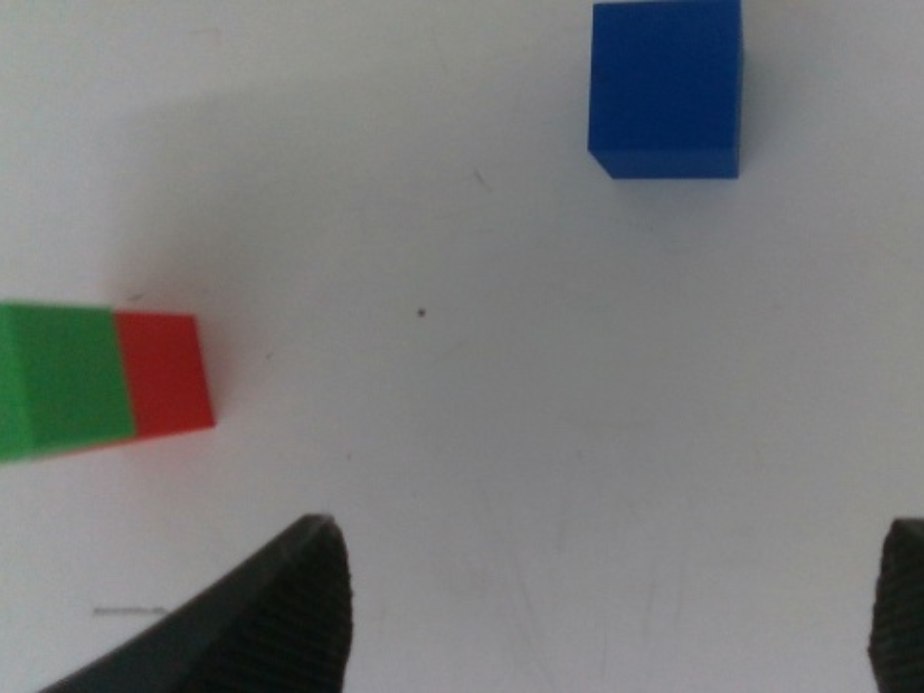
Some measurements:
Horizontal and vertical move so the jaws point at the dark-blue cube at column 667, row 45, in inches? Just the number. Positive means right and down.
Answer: +1.1, -2.6
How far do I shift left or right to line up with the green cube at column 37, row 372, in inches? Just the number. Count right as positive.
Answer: -7.0
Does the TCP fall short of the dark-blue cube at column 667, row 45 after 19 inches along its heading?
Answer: Nope.
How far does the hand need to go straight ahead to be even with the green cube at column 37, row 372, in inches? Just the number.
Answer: 6.4
